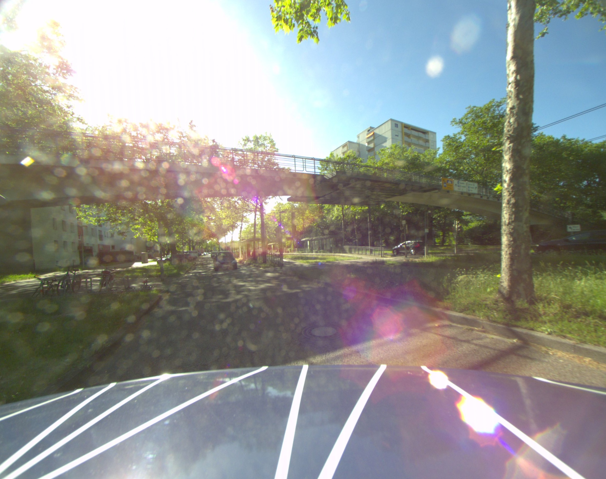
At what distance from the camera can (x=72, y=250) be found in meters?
32.7

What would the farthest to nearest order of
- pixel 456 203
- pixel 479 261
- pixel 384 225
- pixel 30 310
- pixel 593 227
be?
pixel 384 225 → pixel 593 227 → pixel 456 203 → pixel 479 261 → pixel 30 310

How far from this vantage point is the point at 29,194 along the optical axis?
8.81m

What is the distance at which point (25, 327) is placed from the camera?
5271mm

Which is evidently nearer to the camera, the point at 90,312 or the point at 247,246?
the point at 90,312

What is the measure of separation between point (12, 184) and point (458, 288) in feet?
50.1

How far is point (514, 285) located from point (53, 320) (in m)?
10.4

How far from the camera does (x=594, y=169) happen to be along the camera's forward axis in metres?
41.4

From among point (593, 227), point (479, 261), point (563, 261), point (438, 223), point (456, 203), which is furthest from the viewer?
point (438, 223)

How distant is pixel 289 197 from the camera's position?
1565cm

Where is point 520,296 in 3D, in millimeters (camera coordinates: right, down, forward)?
(3715, 968, 3827)

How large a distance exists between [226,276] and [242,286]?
5.02 m

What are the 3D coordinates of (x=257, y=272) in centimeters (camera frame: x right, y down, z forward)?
(-320, 236, 1642)

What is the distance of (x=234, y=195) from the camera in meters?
13.2

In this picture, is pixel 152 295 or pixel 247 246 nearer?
pixel 152 295

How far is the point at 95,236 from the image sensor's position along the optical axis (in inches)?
1647

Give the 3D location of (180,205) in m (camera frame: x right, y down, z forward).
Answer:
(-11.20, -3.04, 21.34)

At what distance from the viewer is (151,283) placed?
1352 centimetres

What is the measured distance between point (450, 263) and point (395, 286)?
342 inches

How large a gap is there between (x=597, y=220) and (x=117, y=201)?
1996 inches

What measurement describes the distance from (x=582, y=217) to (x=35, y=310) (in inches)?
2067

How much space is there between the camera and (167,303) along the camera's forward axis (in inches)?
312
